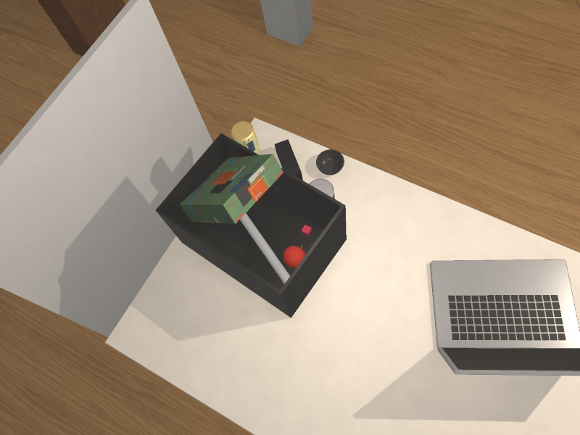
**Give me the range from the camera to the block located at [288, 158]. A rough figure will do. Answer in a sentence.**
The distance from the camera to the block located at [288, 158] is 1.5 metres.

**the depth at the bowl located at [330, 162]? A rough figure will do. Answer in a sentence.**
The picture puts the bowl located at [330, 162] at a depth of 1.5 metres.

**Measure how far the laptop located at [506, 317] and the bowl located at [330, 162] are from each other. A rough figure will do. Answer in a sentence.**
The actual distance between the laptop located at [506, 317] and the bowl located at [330, 162] is close to 0.6 metres.

